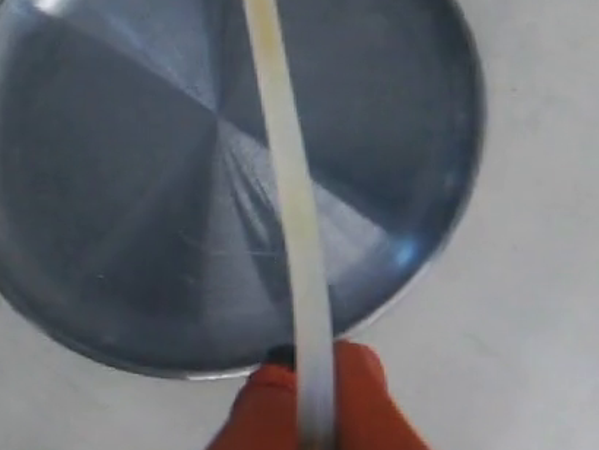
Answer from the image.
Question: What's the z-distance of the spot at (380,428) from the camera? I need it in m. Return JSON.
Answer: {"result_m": 0.089}

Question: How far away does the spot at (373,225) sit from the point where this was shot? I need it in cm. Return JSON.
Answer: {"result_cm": 32.8}

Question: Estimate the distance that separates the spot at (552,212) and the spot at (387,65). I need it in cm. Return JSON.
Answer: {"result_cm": 10.6}

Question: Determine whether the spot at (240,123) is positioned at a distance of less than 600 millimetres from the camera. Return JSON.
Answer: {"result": true}

